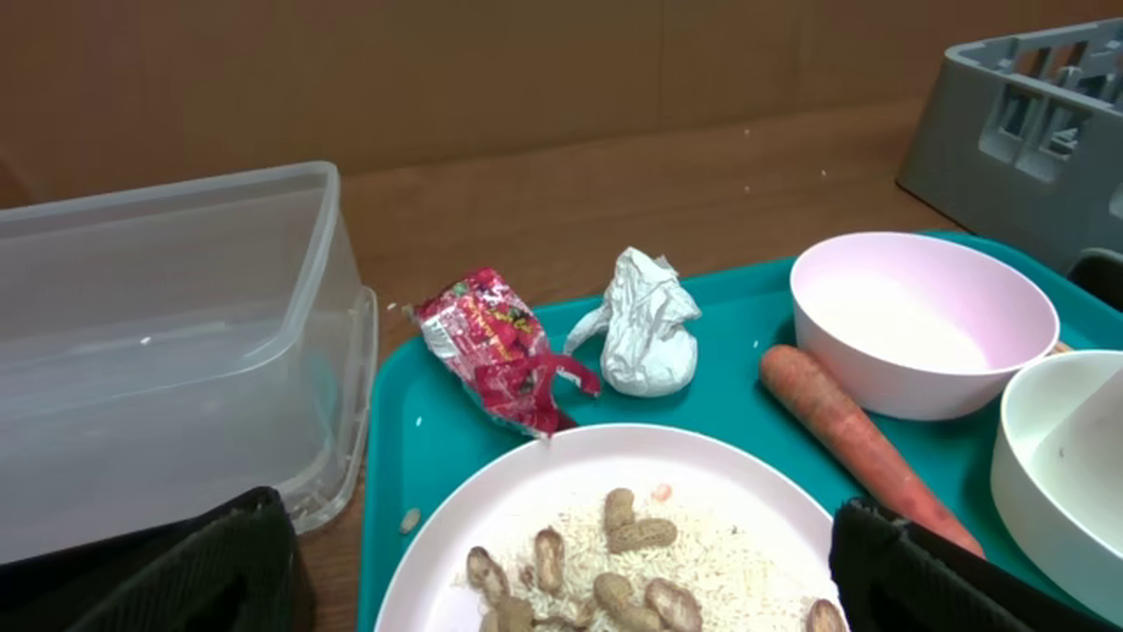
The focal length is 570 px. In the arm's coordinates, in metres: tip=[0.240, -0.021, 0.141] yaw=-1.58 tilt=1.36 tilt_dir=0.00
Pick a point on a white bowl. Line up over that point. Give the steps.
White bowl: at (925, 322)
Going straight down, the gripper lands: below the picture
Error right in the picture ≈ 0.196 m
Error up in the picture ≈ 0.195 m
Picture right, in the arm's axes = (cos(yaw), sin(yaw)) = (cos(-1.58), sin(-1.58)) = (-0.009, -1.000)
Picture up, in the arm's axes = (-sin(yaw), cos(yaw)) = (1.000, -0.009)
Move = error right × picture right + error up × picture up = 0.196 × (-0.009, -1.000) + 0.195 × (1.000, -0.009) = (0.193, -0.198) m
Goal = tip + move = (0.240, -0.021) + (0.193, -0.198) = (0.433, -0.219) m
Distance to move = √(0.193² + (-0.198)²) = 0.277 m
Lined up before moving (within 0.02 m)? 0.277 ≥ 0.02, so no
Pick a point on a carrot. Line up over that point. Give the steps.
Carrot: at (797, 380)
Going straight down, the gripper lands: below the picture
Error right in the picture ≈ 0.108 m
Error up in the picture ≈ 0.147 m
Picture right, in the arm's axes = (cos(yaw), sin(yaw)) = (cos(-1.58), sin(-1.58)) = (-0.009, -1.000)
Picture up, in the arm's axes = (-sin(yaw), cos(yaw)) = (1.000, -0.009)
Move = error right × picture right + error up × picture up = 0.108 × (-0.009, -1.000) + 0.147 × (1.000, -0.009) = (0.146, -0.109) m
Goal = tip + move = (0.240, -0.021) + (0.146, -0.109) = (0.386, -0.130) m
Distance to move = √(0.146² + (-0.109)²) = 0.182 m
Lined up before moving (within 0.02 m)? 0.182 ≥ 0.02, so no
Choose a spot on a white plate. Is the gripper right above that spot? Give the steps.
White plate: at (622, 455)
Going straight down, the gripper lands: below the picture
Error right in the picture ≈ 0.019 m
Error up in the picture ≈ 0.118 m
Picture right, in the arm's axes = (cos(yaw), sin(yaw)) = (cos(-1.58), sin(-1.58)) = (-0.009, -1.000)
Picture up, in the arm's axes = (-sin(yaw), cos(yaw)) = (1.000, -0.009)
Move = error right × picture right + error up × picture up = 0.019 × (-0.009, -1.000) + 0.118 × (1.000, -0.009) = (0.118, -0.020) m
Goal = tip + move = (0.240, -0.021) + (0.118, -0.020) = (0.358, -0.041) m
Distance to move = √(0.118² + (-0.020)²) = 0.120 m
Lined up (within 0.02 m)? 0.120 ≥ 0.02, so no
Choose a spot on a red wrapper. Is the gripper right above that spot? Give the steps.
Red wrapper: at (481, 327)
Going straight down, the gripper lands: below the picture
Error right in the picture ≈ -0.054 m
Error up in the picture ≈ 0.197 m
Picture right, in the arm's axes = (cos(yaw), sin(yaw)) = (cos(-1.58), sin(-1.58)) = (-0.009, -1.000)
Picture up, in the arm's axes = (-sin(yaw), cos(yaw)) = (1.000, -0.009)
Move = error right × picture right + error up × picture up = -0.054 × (-0.009, -1.000) + 0.197 × (1.000, -0.009) = (0.197, 0.052) m
Goal = tip + move = (0.240, -0.021) + (0.197, 0.052) = (0.437, 0.031) m
Distance to move = √(0.197² + 0.052²) = 0.204 m
Lined up (within 0.02 m)? 0.204 ≥ 0.02, so no
